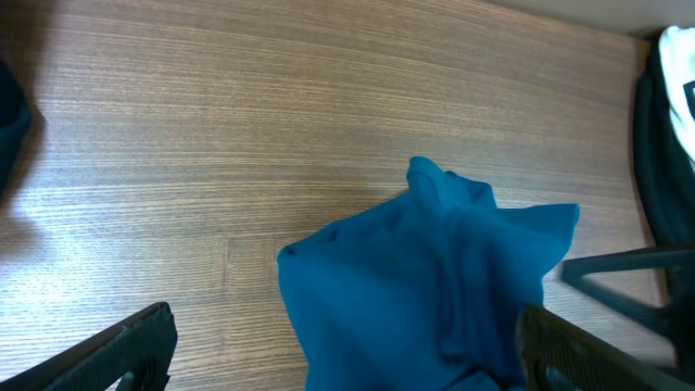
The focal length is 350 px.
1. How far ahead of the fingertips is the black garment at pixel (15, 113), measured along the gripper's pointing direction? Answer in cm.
Approx. 17.0 cm
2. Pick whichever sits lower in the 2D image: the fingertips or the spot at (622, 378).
The spot at (622, 378)
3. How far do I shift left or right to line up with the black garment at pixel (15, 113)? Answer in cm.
22.9 cm left
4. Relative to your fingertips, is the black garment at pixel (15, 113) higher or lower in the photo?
Higher
